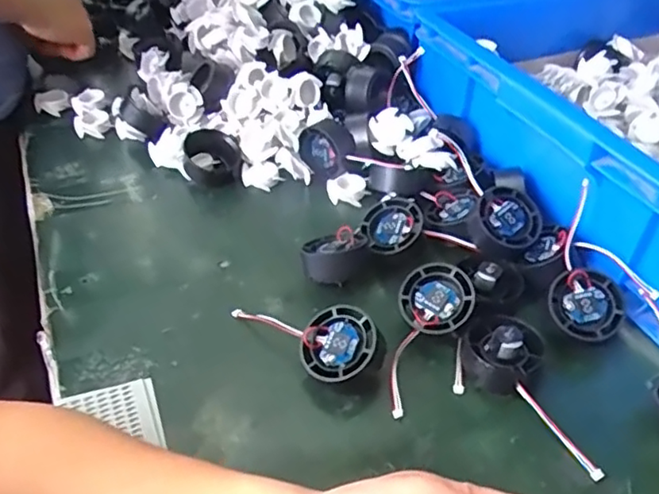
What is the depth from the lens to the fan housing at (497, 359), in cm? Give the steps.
Edge pixels: (460, 354), (543, 354)
True size across the view ~ 5.7 cm
Size in the image = 543 - 460 = 83 px
Focal length ~ 620 px
Distance = focal length * true size / size in the image = 620 * 5.7 / 83 = 42.6 cm
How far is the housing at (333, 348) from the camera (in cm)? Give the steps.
Edge pixels: (338, 304), (338, 382)
True size across the view ~ 5.3 cm
Size in the image = 382 - 304 = 78 px
Distance = focal length * true size / size in the image = 620 * 5.3 / 78 = 42.1 cm
